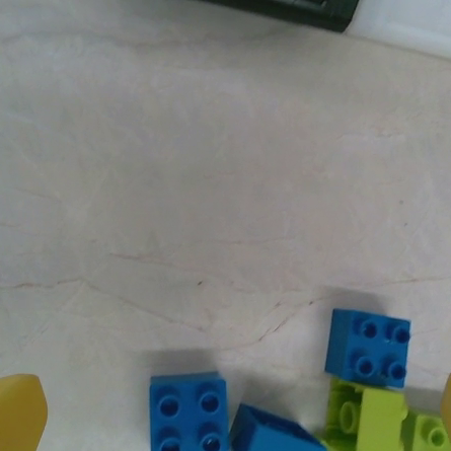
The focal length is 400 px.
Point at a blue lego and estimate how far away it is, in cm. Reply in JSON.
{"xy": [188, 404], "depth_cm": 15.9}
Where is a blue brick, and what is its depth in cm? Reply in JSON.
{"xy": [273, 450], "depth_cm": 15.5}
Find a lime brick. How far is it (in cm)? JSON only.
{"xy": [365, 416], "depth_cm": 16.4}
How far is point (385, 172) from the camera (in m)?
0.22
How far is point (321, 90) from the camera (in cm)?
21.4
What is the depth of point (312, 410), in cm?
19.0
